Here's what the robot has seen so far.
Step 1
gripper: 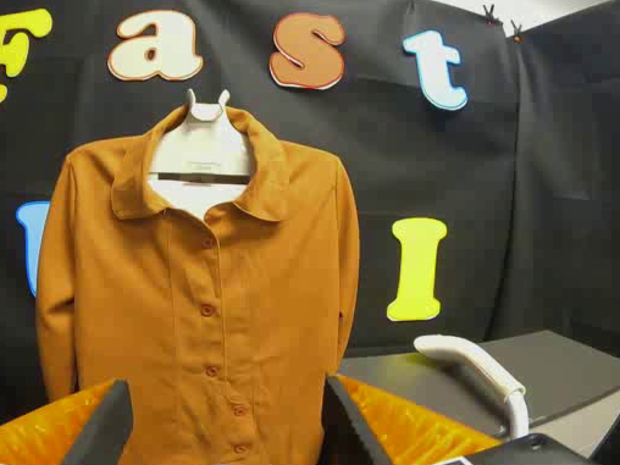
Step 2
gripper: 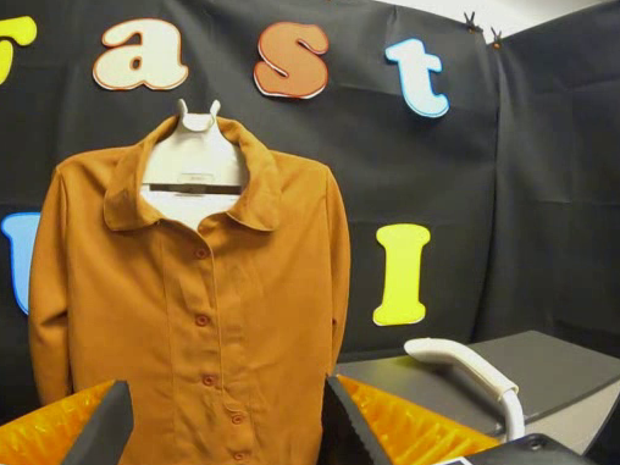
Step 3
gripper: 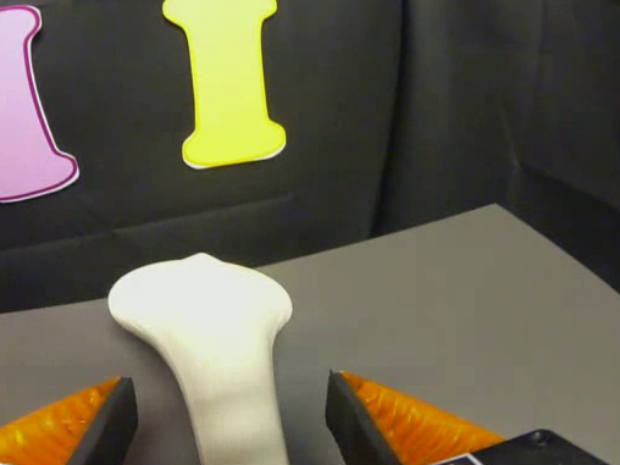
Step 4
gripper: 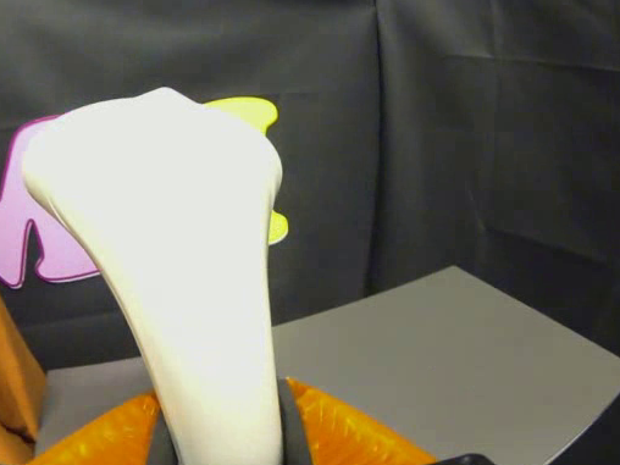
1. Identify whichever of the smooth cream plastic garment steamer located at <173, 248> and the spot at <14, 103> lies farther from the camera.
The spot at <14, 103>
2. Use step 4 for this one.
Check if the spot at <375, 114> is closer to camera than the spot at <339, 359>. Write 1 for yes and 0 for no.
0
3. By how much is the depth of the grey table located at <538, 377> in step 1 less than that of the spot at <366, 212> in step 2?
52.5 cm
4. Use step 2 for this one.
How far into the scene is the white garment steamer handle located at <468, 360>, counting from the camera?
About 57.1 cm
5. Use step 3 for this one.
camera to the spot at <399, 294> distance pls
About 27.7 cm
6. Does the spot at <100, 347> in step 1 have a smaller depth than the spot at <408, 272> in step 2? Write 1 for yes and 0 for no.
1
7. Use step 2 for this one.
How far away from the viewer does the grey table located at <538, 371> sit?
About 57.4 cm
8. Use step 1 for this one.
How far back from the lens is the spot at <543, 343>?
About 67.8 cm
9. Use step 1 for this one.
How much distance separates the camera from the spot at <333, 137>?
About 99.2 cm
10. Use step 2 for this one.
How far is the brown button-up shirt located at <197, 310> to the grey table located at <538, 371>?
About 58.1 cm
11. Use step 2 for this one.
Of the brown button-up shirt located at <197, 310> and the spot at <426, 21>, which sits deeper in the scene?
The spot at <426, 21>
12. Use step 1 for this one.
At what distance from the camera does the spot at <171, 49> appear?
About 82.6 cm
